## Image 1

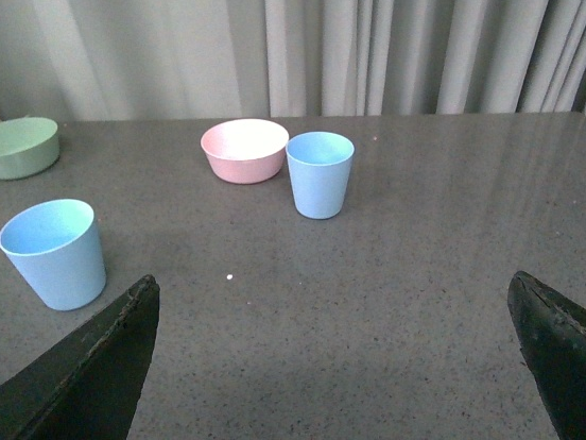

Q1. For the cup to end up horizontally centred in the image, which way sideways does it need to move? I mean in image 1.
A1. Right.

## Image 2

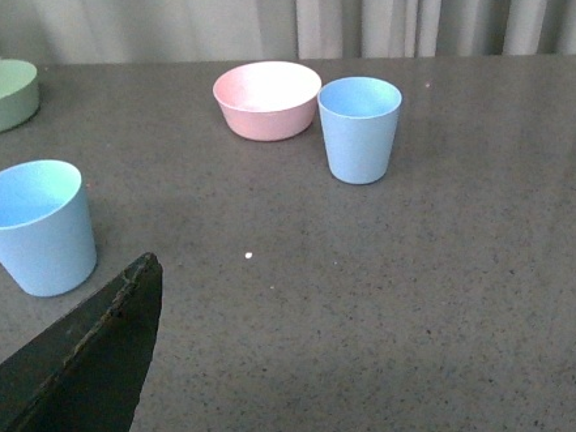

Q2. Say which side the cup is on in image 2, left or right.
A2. Left.

